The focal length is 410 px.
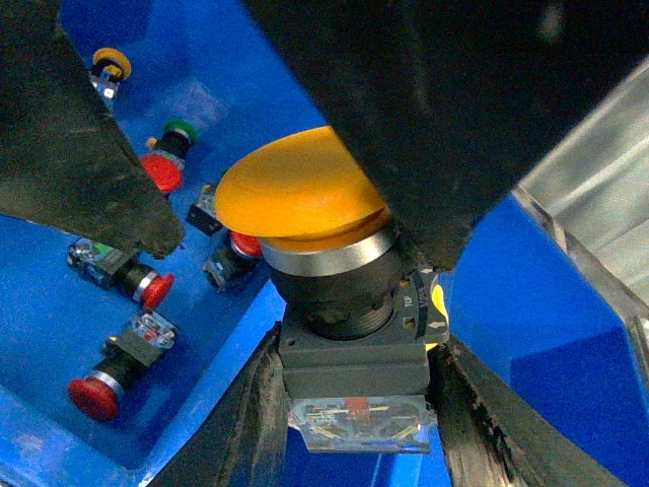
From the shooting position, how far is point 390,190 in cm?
5.6

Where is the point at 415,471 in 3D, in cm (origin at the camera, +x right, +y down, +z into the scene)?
(4.5, 11.1, 19.9)

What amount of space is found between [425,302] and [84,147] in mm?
86

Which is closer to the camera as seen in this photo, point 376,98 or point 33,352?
point 376,98

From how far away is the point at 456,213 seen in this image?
61mm

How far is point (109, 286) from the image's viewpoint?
307mm

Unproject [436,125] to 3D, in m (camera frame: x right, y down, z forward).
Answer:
(0.013, -0.015, 0.048)

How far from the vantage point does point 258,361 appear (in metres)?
0.080

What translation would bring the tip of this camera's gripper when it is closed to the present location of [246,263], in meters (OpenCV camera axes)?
(-0.073, -0.010, 0.237)

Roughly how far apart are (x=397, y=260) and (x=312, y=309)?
0.020m

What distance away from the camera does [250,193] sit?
74 mm

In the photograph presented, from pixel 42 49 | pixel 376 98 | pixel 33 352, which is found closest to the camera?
pixel 376 98

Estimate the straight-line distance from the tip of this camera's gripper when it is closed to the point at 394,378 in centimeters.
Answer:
1.7

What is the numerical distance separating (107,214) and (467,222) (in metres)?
0.092

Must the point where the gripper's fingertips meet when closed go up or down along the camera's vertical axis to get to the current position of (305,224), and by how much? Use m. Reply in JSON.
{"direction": "up", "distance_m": 0.026}

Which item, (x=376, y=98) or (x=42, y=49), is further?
(x=42, y=49)

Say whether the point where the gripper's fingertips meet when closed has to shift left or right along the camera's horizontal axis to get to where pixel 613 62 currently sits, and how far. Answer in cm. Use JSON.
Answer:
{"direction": "right", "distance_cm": 2.0}

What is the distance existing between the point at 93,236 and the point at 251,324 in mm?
95

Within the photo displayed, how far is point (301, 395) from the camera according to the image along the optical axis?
0.092 metres

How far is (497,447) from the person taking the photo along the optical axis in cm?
6.5

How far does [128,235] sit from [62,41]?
0.053 meters

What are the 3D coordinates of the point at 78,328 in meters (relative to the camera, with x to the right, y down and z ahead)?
(-0.177, 0.057, 0.288)

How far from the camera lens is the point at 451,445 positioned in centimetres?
8.2

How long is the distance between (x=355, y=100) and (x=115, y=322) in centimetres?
31.2

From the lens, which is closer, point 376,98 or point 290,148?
point 376,98

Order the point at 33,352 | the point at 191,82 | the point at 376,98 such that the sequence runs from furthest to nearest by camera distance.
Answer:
the point at 191,82 → the point at 33,352 → the point at 376,98

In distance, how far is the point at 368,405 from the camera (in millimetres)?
91
